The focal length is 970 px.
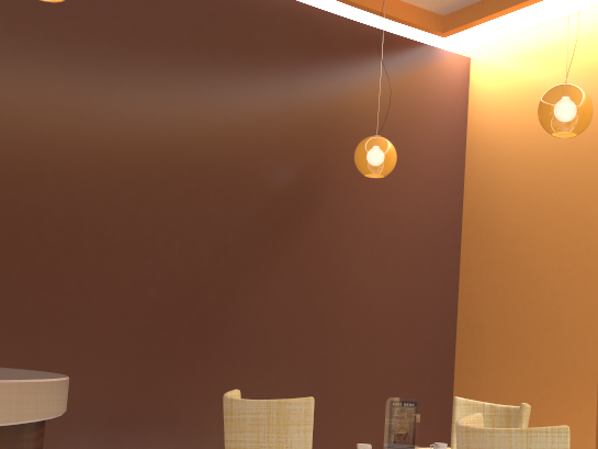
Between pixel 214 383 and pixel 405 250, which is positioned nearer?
pixel 214 383

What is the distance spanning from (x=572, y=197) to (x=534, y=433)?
3851mm

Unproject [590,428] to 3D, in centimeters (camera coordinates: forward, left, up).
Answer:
(641, -198, -138)

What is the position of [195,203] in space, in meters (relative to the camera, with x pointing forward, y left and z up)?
(6.54, 0.68, 0.14)

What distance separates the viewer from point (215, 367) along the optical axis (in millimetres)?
6541

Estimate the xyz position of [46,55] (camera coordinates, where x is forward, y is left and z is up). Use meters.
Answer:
(5.86, 1.46, 0.98)

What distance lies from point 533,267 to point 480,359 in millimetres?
890

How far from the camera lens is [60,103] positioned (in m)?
5.91

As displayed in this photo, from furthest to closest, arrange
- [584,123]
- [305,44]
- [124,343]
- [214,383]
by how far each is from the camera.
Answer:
[305,44]
[214,383]
[124,343]
[584,123]

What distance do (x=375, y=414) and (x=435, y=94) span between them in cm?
260

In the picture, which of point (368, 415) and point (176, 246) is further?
point (368, 415)

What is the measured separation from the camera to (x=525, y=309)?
712 cm

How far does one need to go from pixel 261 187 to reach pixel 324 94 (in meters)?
0.91

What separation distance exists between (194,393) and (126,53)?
222cm

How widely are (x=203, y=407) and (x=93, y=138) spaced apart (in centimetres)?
187

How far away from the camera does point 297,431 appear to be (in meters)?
4.76

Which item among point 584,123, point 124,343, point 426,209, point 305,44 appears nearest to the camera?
point 584,123

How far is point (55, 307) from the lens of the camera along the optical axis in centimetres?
582

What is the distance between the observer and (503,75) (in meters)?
7.70

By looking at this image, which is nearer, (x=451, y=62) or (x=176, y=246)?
(x=176, y=246)

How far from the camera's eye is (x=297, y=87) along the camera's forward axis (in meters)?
7.13

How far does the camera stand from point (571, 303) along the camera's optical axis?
6.73m

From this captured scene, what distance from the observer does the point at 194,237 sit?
6511 millimetres
